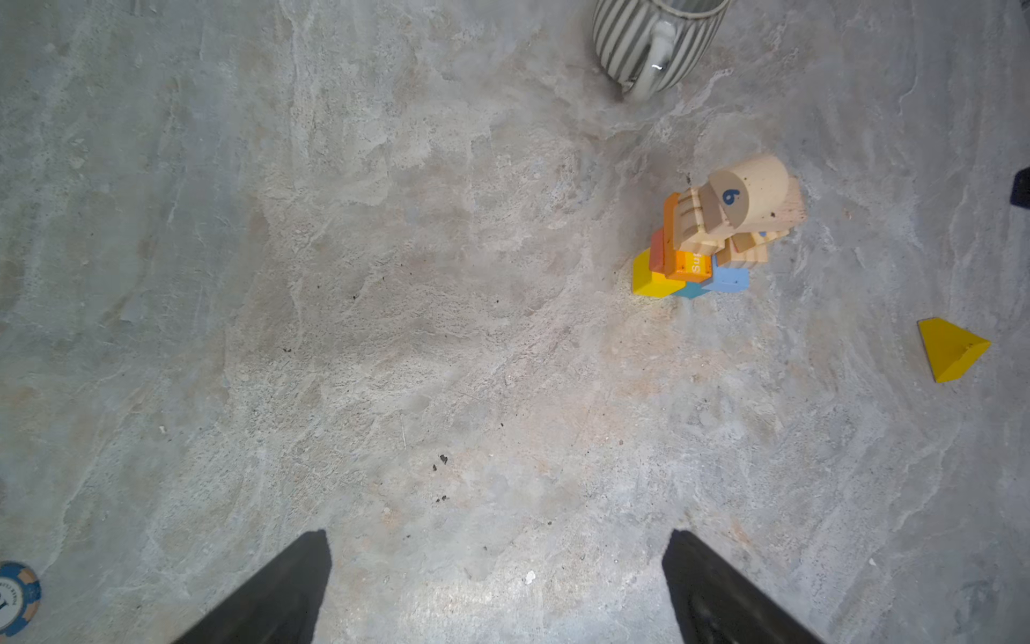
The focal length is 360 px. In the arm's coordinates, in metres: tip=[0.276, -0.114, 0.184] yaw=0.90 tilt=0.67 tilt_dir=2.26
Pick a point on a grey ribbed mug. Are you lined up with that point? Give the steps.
Grey ribbed mug: at (652, 36)
Spot straight below the gripper: (454, 466)
Error right in the picture ≈ 0.140 m
Error up in the picture ≈ 0.297 m
Picture right, in the arm's axes = (cos(yaw), sin(yaw)) = (cos(0.90), sin(0.90)) = (0.622, 0.783)
Picture up, in the arm's axes = (-sin(yaw), cos(yaw)) = (-0.783, 0.622)
Move = error right × picture right + error up × picture up = 0.140 × (0.622, 0.783) + 0.297 × (-0.783, 0.622) = (-0.145, 0.294) m
Target = tip + move = (0.276, -0.114) + (-0.145, 0.294) = (0.131, 0.180) m
Length of the move = √((-0.145)² + 0.294²) = 0.328 m
Lined up (within 0.02 m)? 0.328 ≥ 0.02, so no
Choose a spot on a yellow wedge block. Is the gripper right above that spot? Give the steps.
Yellow wedge block: at (652, 285)
Spot straight below the gripper: (454, 466)
Error right in the picture ≈ 0.155 m
Error up in the picture ≈ 0.130 m
Picture right, in the arm's axes = (cos(yaw), sin(yaw)) = (cos(0.90), sin(0.90)) = (0.622, 0.783)
Picture up, in the arm's axes = (-sin(yaw), cos(yaw)) = (-0.783, 0.622)
Move = error right × picture right + error up × picture up = 0.155 × (0.622, 0.783) + 0.130 × (-0.783, 0.622) = (-0.005, 0.202) m
Target = tip + move = (0.276, -0.114) + (-0.005, 0.202) = (0.271, 0.088) m
Length of the move = √((-0.005)² + 0.202²) = 0.202 m
Lined up (within 0.02 m)? 0.202 ≥ 0.02, so no
